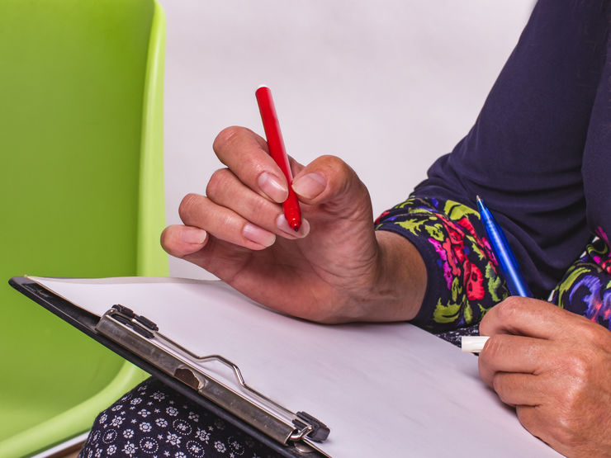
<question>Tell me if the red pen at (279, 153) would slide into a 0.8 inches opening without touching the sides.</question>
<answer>Yes</answer>
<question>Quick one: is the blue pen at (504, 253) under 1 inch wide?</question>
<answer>Yes</answer>
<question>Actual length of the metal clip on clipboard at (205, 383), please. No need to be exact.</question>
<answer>5 inches</answer>
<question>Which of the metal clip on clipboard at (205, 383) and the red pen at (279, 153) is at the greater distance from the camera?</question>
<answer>The red pen</answer>
